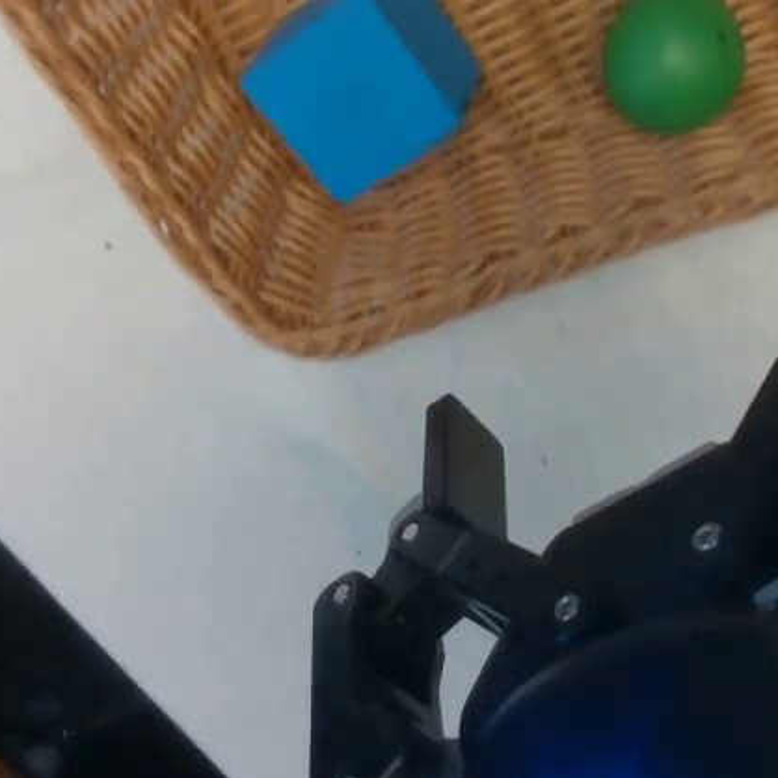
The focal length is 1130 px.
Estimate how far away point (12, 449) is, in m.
0.55
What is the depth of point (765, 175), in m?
0.35
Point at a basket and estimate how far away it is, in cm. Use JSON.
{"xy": [546, 190], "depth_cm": 38.7}
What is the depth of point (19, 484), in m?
0.56
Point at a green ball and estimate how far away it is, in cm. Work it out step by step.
Location: (674, 60)
Edges: (605, 67), (743, 67)
Span in the image = 743 - 605 = 138 px
Actual span ≈ 4.2 cm
Distance = focal length · actual span / span in the image = 1130 · 4.2 / 138 = 34.4 cm
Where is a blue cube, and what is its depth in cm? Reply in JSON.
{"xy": [365, 84], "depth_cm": 33.8}
